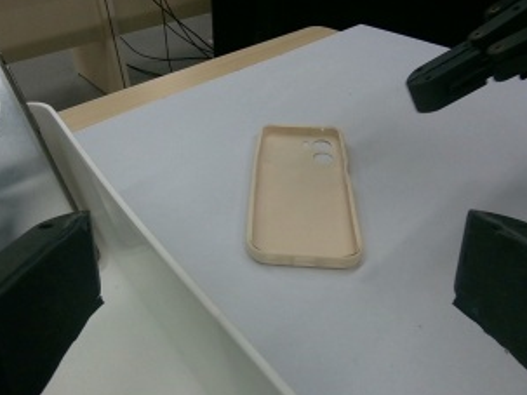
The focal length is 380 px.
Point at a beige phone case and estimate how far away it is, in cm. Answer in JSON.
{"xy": [301, 216], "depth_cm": 29.7}
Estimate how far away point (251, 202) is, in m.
0.298
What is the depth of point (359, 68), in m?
0.507
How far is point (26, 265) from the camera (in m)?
0.067
